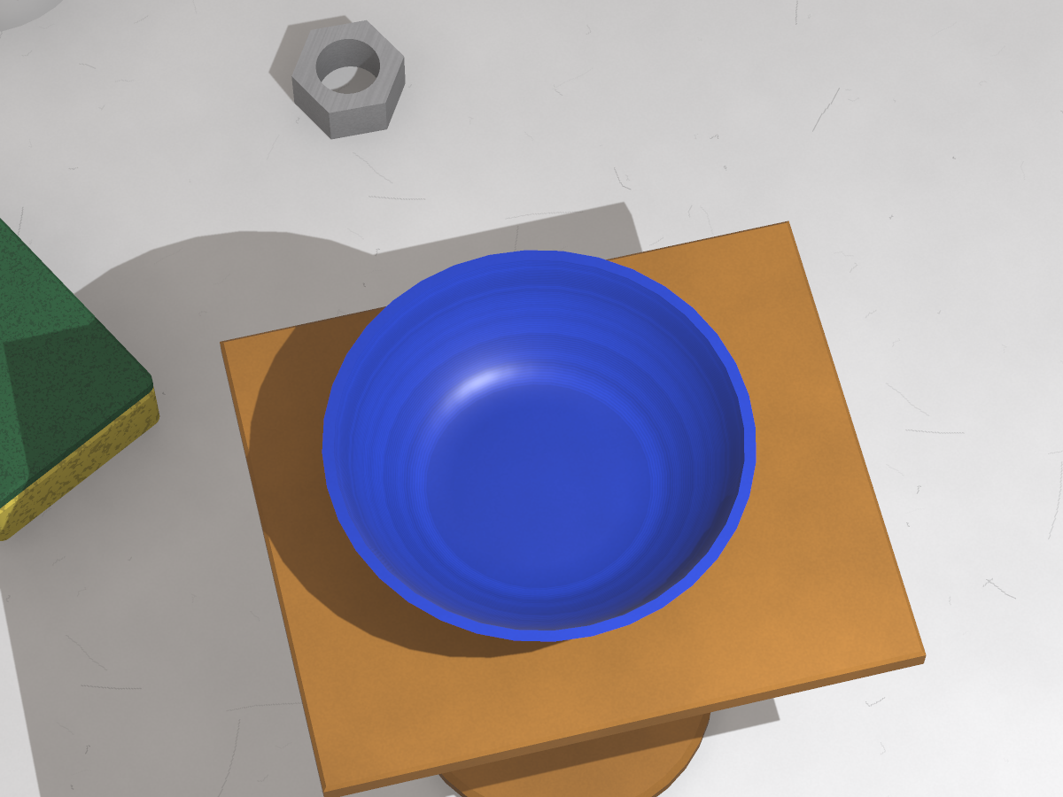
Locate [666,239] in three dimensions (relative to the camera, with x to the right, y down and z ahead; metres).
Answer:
(0.043, -0.051, 1.126)

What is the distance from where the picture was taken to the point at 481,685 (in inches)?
35.81

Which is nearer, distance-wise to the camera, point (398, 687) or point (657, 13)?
point (398, 687)

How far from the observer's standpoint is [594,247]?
1.12 meters

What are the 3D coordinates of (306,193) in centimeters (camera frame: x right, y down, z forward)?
(-7.2, -6.6, 113.2)

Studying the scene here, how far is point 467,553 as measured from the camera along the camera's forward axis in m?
0.92

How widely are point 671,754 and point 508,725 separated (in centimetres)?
14.4

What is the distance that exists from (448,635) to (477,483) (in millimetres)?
43

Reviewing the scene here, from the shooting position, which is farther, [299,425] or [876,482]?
[876,482]

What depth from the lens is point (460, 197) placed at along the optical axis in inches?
44.57

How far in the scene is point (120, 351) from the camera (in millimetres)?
1074

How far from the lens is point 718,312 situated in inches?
37.73

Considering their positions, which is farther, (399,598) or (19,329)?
(19,329)

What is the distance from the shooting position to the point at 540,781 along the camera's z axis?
103.6cm

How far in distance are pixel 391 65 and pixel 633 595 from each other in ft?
0.95

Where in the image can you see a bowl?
(539, 445)

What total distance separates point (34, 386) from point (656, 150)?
0.22 meters

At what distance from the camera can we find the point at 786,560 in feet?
3.04
